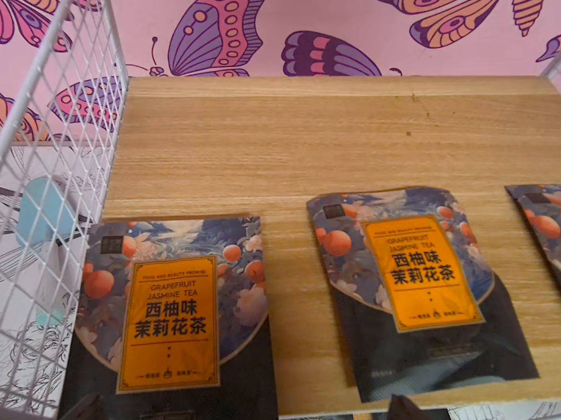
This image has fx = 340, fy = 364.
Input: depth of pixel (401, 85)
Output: About 245 mm
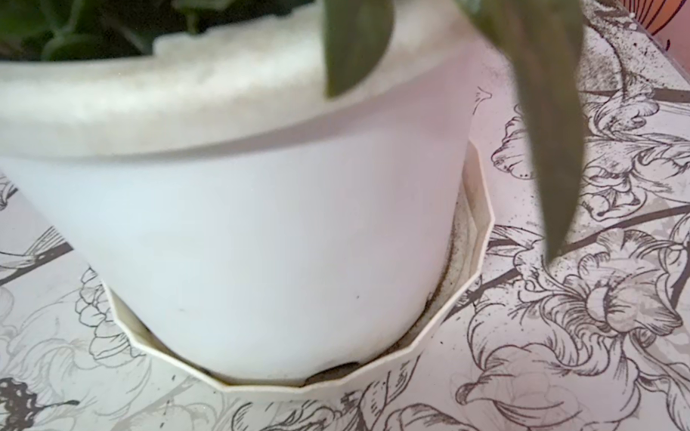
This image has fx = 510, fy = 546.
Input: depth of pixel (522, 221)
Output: About 223 mm
